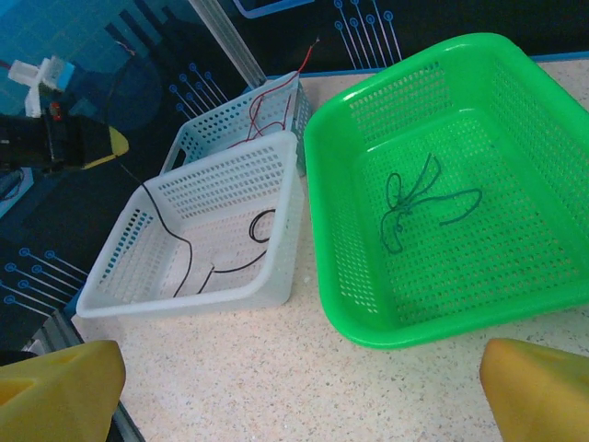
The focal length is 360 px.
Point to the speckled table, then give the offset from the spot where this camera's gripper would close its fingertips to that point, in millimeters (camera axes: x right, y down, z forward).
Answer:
(259,369), offset (-46, 141, 343)

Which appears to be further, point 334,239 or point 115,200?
point 115,200

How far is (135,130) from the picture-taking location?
0.794 metres

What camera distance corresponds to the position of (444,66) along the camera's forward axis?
0.472 meters

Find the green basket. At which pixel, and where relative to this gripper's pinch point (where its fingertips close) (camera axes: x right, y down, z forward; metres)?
[350, 277], offset (0.055, 0.020, 0.280)

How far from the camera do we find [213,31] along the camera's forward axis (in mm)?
855

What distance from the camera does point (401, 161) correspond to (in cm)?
51.0

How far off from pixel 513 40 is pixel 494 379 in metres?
0.605

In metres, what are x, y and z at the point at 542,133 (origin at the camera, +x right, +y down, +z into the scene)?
(0.248, -0.092, 0.359)

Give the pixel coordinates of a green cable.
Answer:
(402, 204)

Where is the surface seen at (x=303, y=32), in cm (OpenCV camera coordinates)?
(1.5, -40.3, 75.2)

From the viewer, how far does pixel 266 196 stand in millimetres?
602

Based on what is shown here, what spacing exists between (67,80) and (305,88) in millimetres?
481

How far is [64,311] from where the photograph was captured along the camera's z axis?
75.4 centimetres

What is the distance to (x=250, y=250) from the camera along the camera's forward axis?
21.99 inches

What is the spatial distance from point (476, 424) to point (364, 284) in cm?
16.0

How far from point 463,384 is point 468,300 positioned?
0.080 meters

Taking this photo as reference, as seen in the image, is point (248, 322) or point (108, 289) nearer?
point (248, 322)

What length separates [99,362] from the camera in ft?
0.279
